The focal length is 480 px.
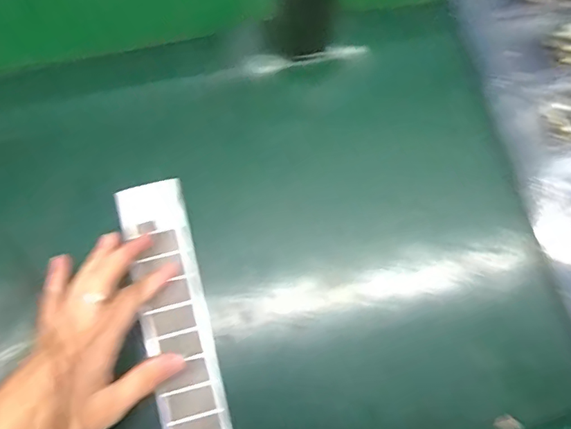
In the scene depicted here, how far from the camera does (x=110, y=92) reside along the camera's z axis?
1.463 feet

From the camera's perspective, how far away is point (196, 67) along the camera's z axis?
0.442 meters

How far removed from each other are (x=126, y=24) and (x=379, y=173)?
0.353 metres

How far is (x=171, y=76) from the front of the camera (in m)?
0.443

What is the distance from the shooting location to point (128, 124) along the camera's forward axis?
1.462 feet

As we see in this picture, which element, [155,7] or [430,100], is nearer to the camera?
[430,100]

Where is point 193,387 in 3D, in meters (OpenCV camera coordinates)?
(-0.072, 0.135, 0.376)

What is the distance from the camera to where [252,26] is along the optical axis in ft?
1.457

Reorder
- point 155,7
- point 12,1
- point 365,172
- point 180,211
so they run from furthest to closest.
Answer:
point 155,7 → point 12,1 → point 365,172 → point 180,211

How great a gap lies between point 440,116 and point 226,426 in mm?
322

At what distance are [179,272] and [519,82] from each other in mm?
347

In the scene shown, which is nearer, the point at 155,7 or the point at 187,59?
the point at 187,59

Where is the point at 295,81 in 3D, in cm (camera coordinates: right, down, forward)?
(0.9, -12.1, 44.5)

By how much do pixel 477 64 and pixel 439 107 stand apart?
55 millimetres

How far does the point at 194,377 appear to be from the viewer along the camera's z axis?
378mm

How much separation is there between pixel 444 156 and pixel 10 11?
0.477 m

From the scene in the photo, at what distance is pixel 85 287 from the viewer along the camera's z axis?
1.184 ft

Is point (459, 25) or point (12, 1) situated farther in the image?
point (12, 1)

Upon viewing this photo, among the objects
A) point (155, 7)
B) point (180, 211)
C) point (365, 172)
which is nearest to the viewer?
point (180, 211)

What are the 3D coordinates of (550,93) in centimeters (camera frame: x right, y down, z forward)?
(23.8, -10.8, 43.8)

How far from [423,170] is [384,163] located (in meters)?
0.036

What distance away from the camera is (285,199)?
47.1 centimetres

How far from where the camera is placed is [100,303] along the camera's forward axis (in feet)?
1.166
